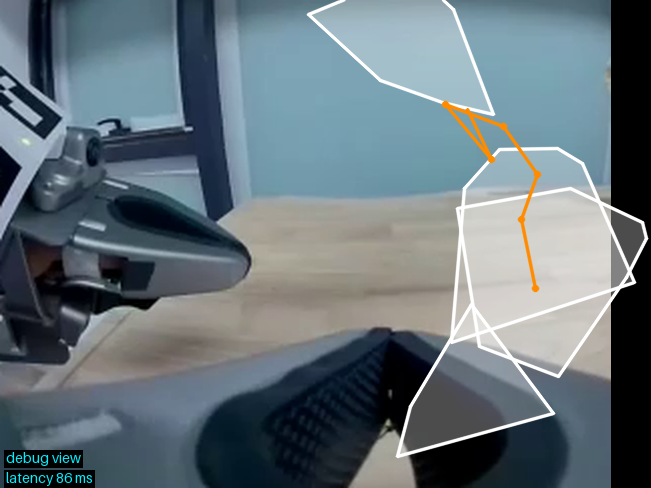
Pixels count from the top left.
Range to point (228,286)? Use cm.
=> 20.2 cm, roughly.
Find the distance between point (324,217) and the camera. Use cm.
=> I'd estimate 65.1 cm.
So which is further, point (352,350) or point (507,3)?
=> I'd go with point (507,3).
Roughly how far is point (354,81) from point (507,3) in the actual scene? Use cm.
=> Approximately 63.4 cm.
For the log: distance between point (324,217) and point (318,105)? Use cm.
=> Roughly 55.6 cm in a straight line.
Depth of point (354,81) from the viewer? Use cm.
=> I'd estimate 94.0 cm.
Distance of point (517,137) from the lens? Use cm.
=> 88.8 cm.
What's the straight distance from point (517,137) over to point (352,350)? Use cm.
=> Roughly 116.4 cm.
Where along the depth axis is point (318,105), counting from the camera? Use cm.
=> The depth is 100.5 cm.
